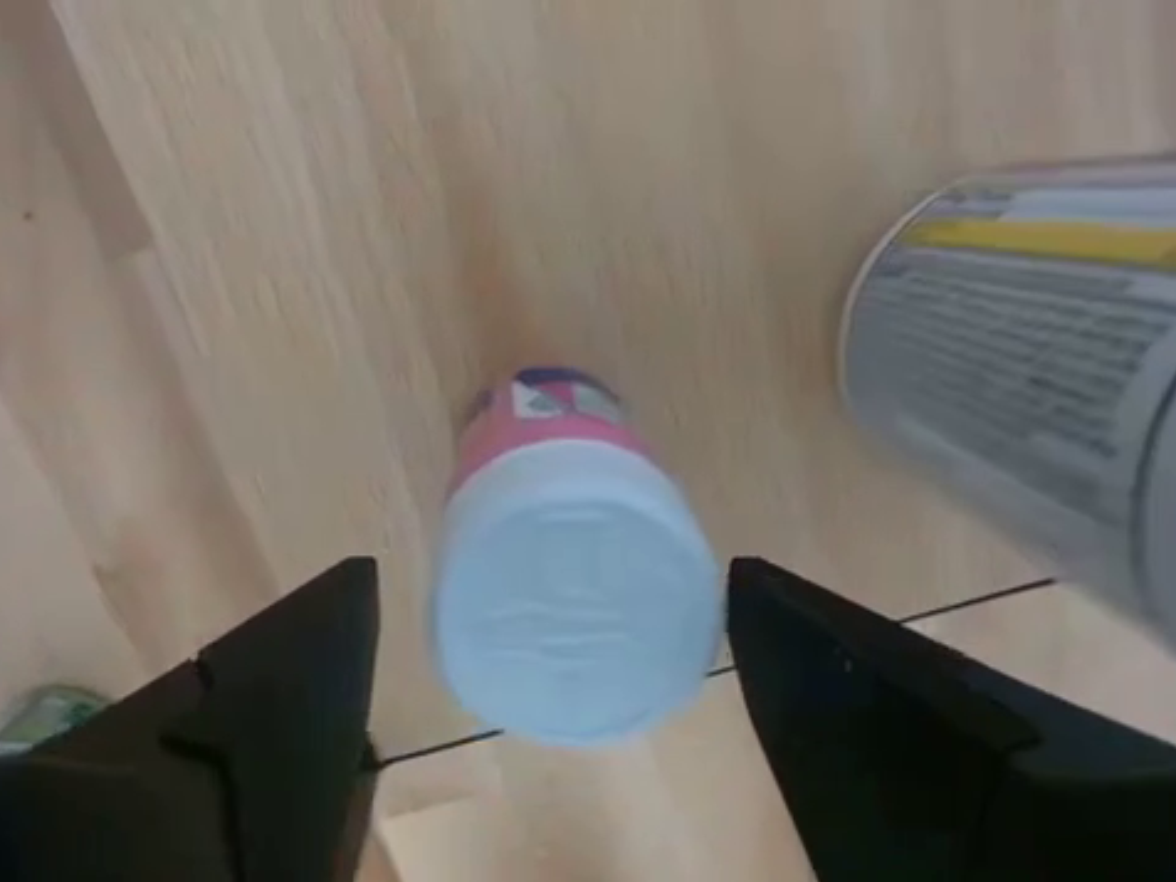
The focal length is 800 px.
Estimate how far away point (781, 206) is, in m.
0.162
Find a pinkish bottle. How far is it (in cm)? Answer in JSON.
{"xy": [579, 594], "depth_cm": 10.0}
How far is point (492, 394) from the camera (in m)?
0.168
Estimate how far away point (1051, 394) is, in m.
0.101
